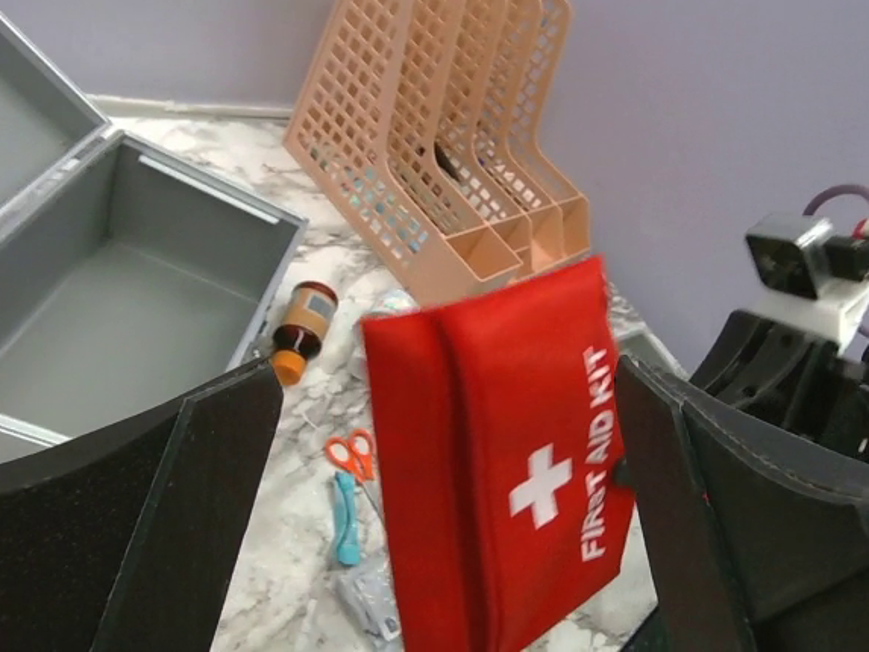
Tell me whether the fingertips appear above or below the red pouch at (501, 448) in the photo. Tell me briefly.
The fingertips appear above the red pouch at (501, 448) in the photo.
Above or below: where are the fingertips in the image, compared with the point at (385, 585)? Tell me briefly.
The fingertips appear above the point at (385, 585) in the image.
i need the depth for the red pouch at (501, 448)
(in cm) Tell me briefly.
Close to 24 cm.
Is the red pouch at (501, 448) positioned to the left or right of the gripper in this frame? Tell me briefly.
Easy: right.
